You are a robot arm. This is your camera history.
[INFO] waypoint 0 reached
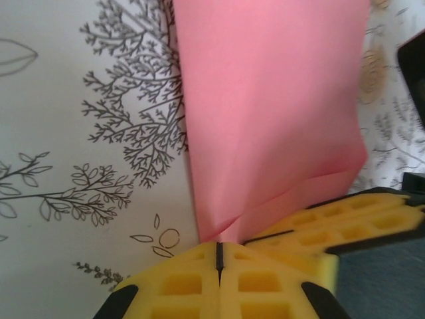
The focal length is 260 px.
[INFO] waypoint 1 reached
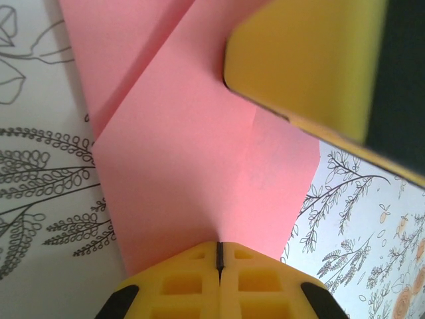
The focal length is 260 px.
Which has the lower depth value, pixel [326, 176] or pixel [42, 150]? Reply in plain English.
That's pixel [42, 150].
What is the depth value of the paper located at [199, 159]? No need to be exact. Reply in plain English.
Approximately 8 centimetres.
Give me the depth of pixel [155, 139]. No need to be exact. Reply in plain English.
Roughly 7 centimetres.
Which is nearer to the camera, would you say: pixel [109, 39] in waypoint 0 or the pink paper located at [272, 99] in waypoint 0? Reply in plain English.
Going with pixel [109, 39] in waypoint 0.
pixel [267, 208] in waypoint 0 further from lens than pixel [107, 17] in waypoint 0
Yes.
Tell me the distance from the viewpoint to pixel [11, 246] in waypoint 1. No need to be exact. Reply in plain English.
Estimated at 6 centimetres.
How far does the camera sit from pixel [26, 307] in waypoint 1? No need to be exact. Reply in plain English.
Estimated at 6 centimetres.
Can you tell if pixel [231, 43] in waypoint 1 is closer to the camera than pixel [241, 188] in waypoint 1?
Yes.
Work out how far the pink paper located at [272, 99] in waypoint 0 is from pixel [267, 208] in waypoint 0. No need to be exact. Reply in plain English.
That's roughly 5 centimetres.
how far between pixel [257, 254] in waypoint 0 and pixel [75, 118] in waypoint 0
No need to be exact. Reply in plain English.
My estimate is 6 centimetres.
